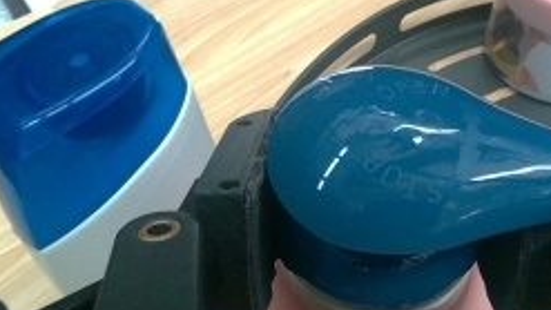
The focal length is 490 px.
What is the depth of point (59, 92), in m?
0.096
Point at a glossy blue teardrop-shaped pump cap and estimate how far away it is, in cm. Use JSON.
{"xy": [413, 172], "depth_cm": 7.5}
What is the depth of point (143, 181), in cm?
11.6
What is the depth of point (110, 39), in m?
0.103
